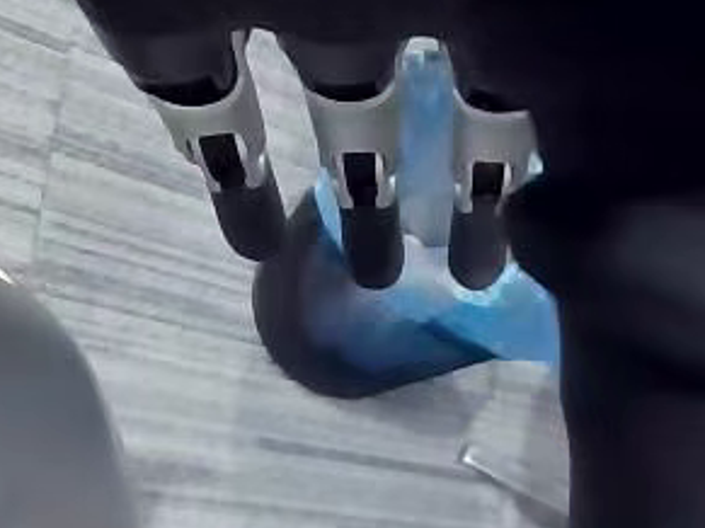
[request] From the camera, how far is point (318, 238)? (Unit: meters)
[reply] 0.591m
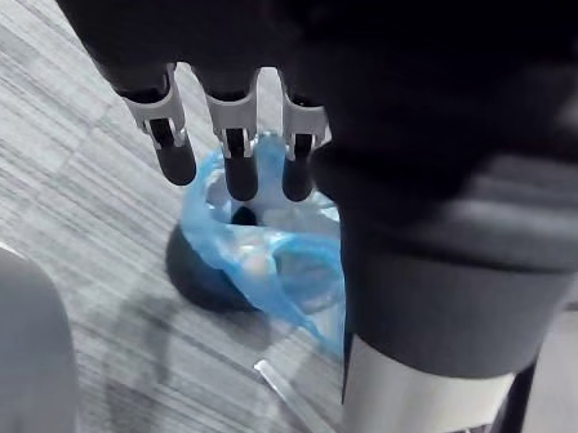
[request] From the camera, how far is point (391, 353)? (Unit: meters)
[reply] 0.076m
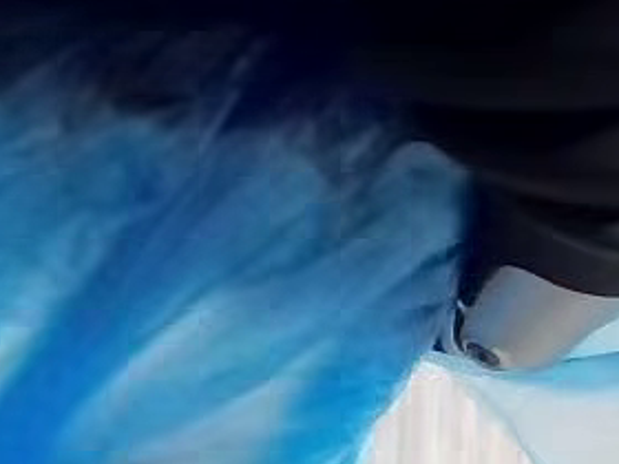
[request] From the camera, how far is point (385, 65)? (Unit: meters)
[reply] 0.065m
